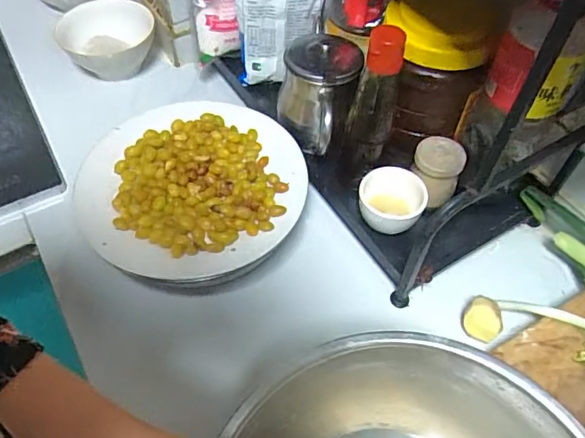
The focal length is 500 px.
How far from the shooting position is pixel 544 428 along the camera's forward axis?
359 mm

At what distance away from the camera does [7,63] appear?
80.7cm

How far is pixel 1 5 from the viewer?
835 millimetres

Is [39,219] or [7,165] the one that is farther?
[7,165]

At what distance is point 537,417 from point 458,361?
0.065m

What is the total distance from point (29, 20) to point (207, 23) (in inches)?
14.75

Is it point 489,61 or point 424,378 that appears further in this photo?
point 489,61

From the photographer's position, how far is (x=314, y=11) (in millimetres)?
627

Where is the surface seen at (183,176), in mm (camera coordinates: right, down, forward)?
(-116, -46, 528)

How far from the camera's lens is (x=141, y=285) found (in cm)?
55.5

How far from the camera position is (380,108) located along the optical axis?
0.530 meters

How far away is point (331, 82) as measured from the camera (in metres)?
0.535

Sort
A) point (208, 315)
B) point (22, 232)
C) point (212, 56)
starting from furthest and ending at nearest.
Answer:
point (212, 56) → point (22, 232) → point (208, 315)

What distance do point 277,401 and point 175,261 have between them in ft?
0.541

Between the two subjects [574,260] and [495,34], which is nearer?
[495,34]

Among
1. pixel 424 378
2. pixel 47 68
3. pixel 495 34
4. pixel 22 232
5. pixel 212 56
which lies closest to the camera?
pixel 424 378

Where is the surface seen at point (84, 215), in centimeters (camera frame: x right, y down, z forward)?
(-21.7, -0.3, 52.0)

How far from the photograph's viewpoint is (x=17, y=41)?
2.840 ft

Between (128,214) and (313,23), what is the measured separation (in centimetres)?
34.2

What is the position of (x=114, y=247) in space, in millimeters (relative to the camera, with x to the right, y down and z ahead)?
(-175, 27, 490)

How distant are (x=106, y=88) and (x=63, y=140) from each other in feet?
0.471

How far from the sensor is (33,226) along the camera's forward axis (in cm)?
62.4

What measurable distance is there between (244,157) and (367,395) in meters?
0.288
